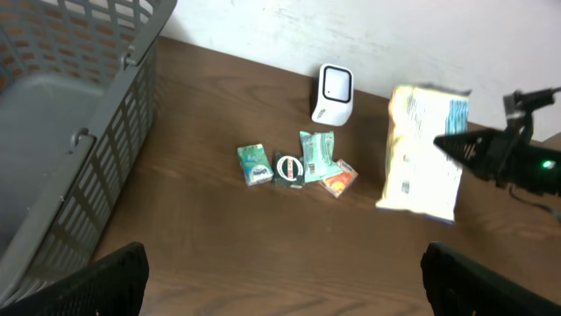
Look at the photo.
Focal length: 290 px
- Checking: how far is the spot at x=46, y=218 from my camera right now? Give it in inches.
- Looks like 7.9 inches.
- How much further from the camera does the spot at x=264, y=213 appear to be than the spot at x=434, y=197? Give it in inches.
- My estimate is 3.7 inches.
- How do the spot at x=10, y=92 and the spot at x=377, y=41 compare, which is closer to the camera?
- That's the spot at x=10, y=92.
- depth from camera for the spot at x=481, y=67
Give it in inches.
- I'd estimate 27.6 inches.
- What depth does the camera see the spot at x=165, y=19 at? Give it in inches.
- The depth is 12.4 inches.
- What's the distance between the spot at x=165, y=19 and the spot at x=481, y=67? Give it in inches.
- approx 29.2 inches
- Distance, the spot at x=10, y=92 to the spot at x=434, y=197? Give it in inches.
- They're about 29.3 inches apart.
